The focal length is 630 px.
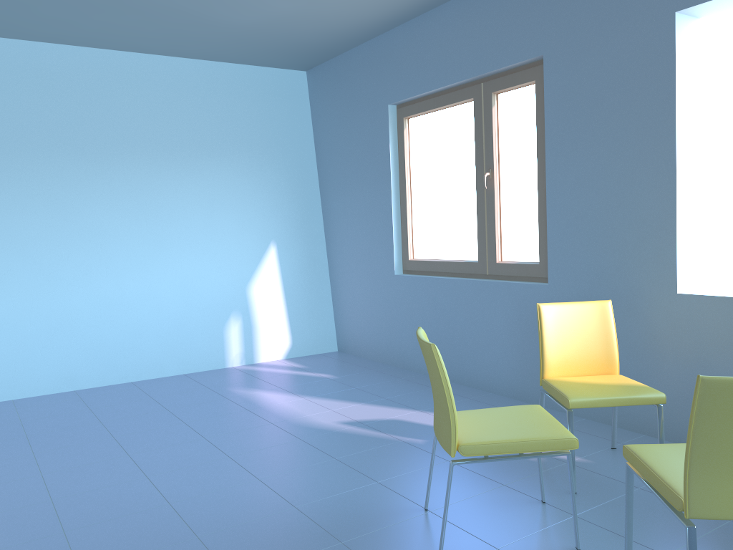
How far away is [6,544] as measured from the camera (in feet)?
7.45

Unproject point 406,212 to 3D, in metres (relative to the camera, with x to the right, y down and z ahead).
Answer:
(0.30, -0.46, 4.70)

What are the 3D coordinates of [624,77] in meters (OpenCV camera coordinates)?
(1.25, -0.95, 3.07)

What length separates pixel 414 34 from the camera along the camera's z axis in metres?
4.39

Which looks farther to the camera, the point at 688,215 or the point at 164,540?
the point at 688,215

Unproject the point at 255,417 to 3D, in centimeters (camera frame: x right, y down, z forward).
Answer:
(-65, 83, 371)

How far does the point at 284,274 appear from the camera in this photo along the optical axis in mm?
5408

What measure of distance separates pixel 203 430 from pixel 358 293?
6.75 ft

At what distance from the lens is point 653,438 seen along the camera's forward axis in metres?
3.07

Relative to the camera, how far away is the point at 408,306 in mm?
4687

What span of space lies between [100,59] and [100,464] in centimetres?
313

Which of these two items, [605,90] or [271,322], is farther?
[271,322]

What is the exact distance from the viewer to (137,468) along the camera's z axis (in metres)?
2.97

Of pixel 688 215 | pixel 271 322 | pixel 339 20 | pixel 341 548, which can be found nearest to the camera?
pixel 341 548

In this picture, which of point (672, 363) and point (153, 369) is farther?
point (153, 369)

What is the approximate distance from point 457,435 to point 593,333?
1.14m

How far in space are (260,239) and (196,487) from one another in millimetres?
2876

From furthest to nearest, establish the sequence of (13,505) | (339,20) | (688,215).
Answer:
1. (339,20)
2. (688,215)
3. (13,505)

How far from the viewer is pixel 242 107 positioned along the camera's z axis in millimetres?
5343

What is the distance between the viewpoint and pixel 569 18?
3.31 metres

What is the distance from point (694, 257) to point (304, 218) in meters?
3.33

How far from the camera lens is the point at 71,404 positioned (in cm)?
418

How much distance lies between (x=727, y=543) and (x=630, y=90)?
2.02 m
